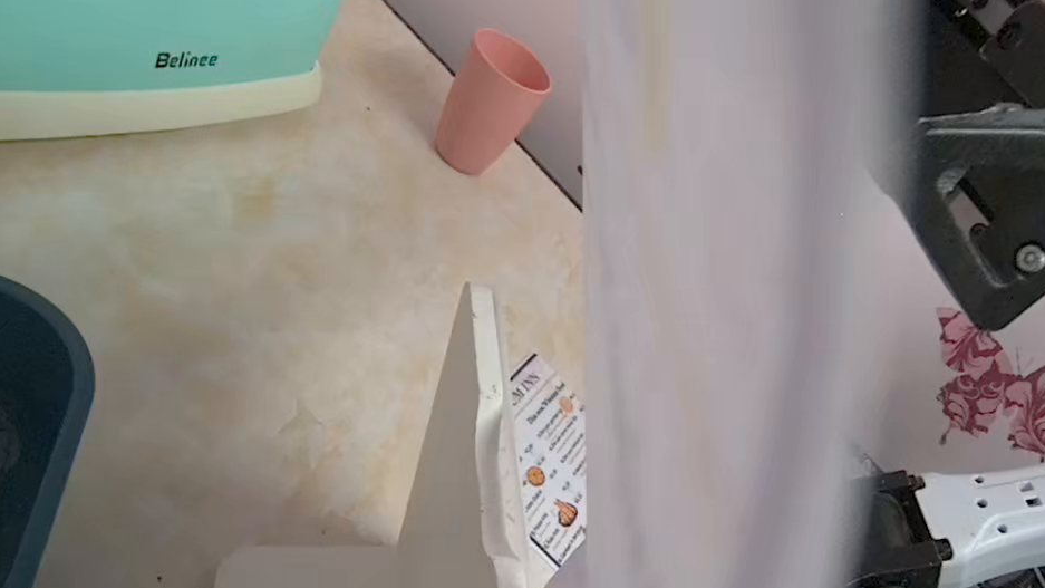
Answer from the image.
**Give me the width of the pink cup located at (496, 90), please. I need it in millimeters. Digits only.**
72

